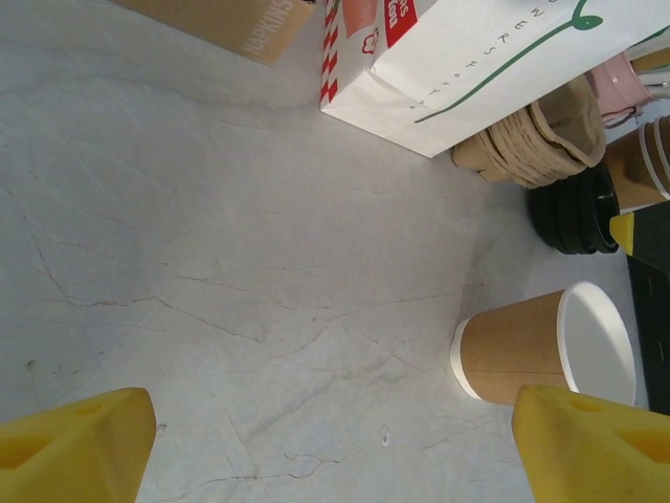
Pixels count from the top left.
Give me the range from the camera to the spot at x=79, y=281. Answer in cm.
18.4
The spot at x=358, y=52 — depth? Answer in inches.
10.4
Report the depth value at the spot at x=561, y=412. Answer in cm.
7.5
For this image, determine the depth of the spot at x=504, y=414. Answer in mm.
326
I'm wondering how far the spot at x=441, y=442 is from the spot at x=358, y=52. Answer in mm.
266
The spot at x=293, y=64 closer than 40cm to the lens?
Yes
